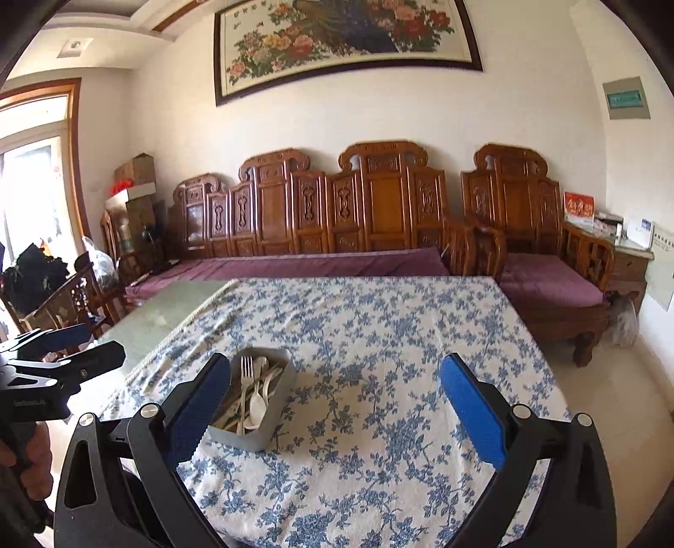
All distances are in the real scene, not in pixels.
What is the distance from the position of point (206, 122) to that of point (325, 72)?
3.158 ft

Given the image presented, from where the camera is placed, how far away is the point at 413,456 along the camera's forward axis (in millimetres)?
308

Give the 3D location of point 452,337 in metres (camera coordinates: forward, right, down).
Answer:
(0.549, 0.270, 0.121)

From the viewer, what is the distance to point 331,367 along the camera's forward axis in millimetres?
513

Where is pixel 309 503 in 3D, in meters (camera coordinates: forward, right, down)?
(0.254, -0.034, 0.293)

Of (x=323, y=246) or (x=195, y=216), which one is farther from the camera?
(x=195, y=216)

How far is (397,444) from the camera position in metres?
0.332

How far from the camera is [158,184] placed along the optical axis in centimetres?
179.4

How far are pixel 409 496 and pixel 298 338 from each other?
17.28 inches

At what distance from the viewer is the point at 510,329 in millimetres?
529

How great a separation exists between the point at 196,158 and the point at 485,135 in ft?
6.683

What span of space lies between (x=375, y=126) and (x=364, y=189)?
40.5cm

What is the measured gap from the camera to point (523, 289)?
0.839 meters

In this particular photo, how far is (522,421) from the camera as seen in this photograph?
0.194 feet

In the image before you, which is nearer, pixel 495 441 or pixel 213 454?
pixel 495 441

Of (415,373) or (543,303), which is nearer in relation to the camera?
(415,373)

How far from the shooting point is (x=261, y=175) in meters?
1.554

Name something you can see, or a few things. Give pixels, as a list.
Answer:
- side cabinet [627, 252]
